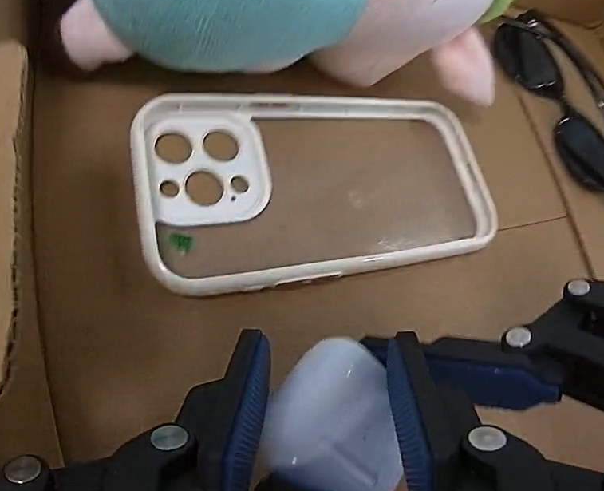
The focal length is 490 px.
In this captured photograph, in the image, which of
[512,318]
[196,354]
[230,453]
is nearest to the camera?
[230,453]

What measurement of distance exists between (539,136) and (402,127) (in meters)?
0.102

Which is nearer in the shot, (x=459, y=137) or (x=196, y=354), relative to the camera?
(x=196, y=354)

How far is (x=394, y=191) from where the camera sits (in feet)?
0.673

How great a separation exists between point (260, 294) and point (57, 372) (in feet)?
0.245

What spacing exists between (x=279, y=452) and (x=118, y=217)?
0.096m

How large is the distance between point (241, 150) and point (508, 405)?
130mm

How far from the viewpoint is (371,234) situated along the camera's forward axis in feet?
0.637

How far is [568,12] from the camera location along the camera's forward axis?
32.3 centimetres

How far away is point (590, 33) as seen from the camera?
349 millimetres

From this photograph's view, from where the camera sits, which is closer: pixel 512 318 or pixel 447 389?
pixel 447 389

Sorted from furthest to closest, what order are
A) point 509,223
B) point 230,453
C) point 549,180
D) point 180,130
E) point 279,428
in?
point 549,180 → point 509,223 → point 180,130 → point 279,428 → point 230,453

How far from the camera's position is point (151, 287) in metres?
0.159

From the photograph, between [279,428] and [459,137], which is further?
[459,137]

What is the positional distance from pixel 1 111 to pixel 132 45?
3.18 inches

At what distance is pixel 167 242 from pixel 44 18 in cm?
10.4

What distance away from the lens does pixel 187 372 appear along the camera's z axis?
0.153 meters

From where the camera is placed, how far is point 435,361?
0.126m

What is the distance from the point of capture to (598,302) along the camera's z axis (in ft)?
0.418

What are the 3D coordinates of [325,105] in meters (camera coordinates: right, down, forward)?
(0.010, -0.059, 0.202)

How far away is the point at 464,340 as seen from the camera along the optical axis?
131 mm

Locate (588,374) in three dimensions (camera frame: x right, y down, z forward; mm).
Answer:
(76, 36, 113)

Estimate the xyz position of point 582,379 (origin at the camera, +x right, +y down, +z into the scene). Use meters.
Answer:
(0.076, 0.038, 0.115)
